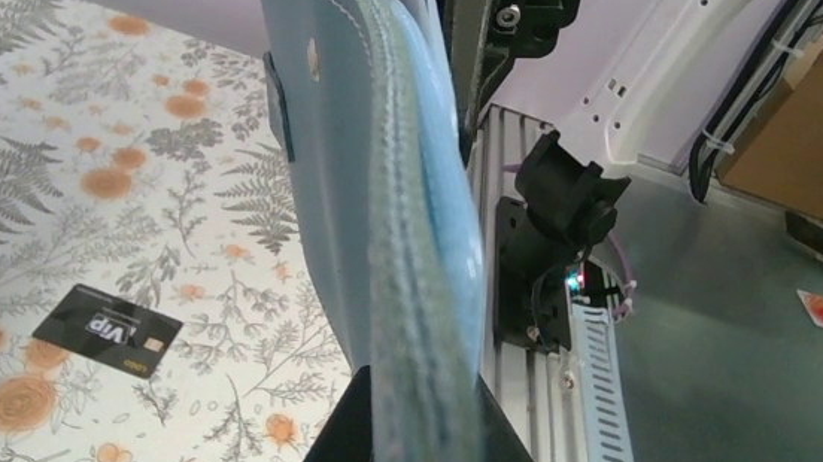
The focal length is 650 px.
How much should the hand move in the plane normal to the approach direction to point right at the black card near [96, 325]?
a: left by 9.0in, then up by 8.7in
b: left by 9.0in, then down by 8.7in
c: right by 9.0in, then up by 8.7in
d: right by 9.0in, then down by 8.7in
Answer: b
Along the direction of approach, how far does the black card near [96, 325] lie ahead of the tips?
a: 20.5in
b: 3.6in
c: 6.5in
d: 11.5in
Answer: d
